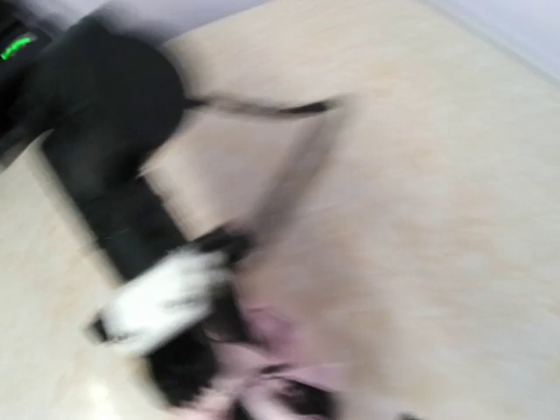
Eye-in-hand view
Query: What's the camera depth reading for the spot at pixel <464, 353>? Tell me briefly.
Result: About 300 millimetres from the camera.
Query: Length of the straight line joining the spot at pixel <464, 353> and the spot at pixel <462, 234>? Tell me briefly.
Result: Somewhere around 108 millimetres.
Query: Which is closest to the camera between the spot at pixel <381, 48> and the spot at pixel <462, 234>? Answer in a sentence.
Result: The spot at pixel <462, 234> is the nearer one.
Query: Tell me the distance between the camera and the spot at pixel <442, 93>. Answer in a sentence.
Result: That's 488 millimetres.
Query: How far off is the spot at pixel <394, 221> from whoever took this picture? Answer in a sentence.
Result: It's 386 millimetres away.
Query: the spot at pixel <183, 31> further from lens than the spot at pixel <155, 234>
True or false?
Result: true
